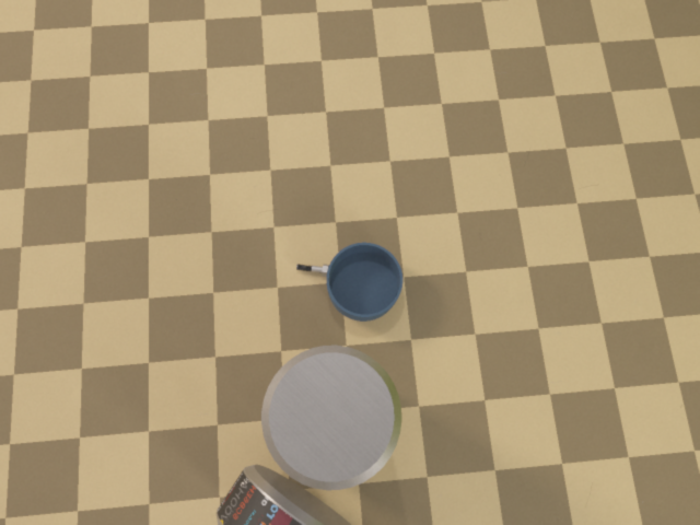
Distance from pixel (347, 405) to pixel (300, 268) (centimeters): 15.4 cm
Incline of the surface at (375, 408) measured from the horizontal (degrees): 0 deg
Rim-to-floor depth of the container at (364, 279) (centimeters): 1.7 cm
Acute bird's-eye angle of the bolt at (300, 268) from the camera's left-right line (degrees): 7 deg
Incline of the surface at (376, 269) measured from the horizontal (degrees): 0 deg
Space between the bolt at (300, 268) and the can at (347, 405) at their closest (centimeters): 6.2 cm
